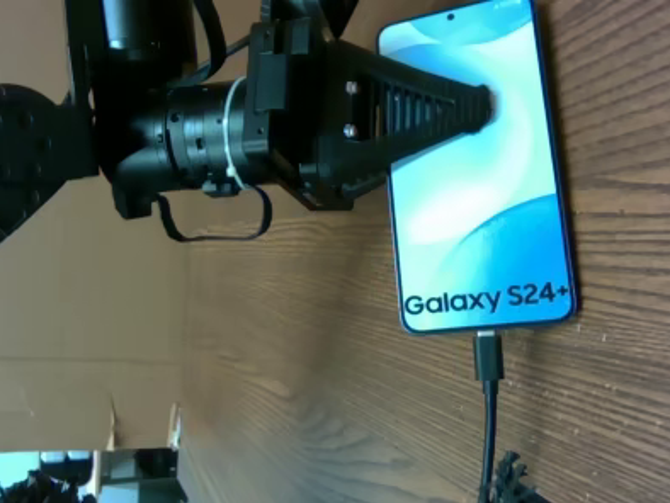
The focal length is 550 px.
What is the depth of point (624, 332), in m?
0.221
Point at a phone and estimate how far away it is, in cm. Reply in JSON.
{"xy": [483, 255], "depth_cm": 25.0}
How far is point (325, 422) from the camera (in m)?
0.456
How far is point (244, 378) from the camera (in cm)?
65.0
